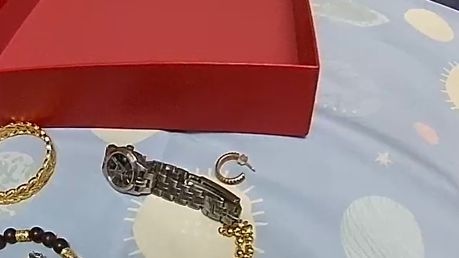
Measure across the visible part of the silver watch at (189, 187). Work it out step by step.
Real size ≈ 7.7 cm
Edge pixels: (103, 162), (240, 203)
Apparent size = √((240 - 103)² + (203 - 162)²) = 143 px
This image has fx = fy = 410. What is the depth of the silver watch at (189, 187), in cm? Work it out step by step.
Distance from the camera = focal length · real size / apparent size = 410 · 7.7 / 143 = 22.1 cm
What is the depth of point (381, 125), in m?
0.219
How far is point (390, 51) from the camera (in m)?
0.258
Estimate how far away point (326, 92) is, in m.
0.236
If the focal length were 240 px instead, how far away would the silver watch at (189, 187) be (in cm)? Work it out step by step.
Distance from the camera = focal length · real size / apparent size = 240 · 7.7 / 143 = 12.9 cm
